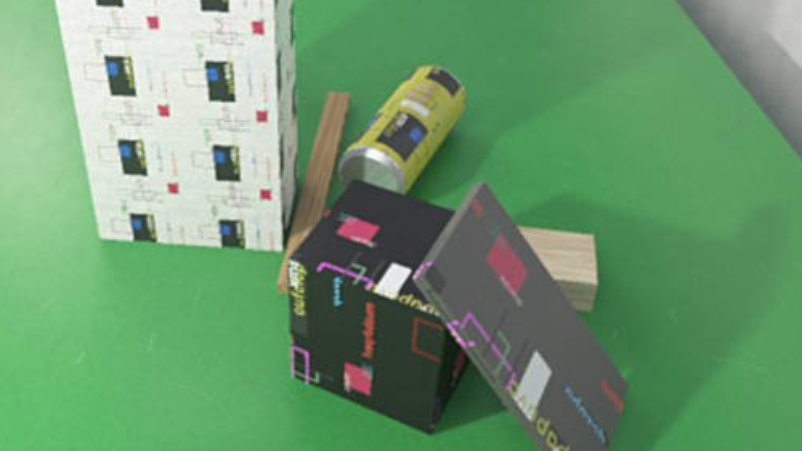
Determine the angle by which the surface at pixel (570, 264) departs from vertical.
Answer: 90 deg
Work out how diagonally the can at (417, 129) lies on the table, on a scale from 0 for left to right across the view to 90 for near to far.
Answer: 67 deg
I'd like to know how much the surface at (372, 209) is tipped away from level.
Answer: 0 deg
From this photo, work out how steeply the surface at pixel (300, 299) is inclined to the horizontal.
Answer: 90 deg
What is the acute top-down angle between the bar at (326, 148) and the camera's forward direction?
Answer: 2 deg
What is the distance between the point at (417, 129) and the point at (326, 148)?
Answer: 0.083 m
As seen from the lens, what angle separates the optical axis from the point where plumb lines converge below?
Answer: 49 deg
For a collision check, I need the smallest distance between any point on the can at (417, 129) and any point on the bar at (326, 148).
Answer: 0.012 m
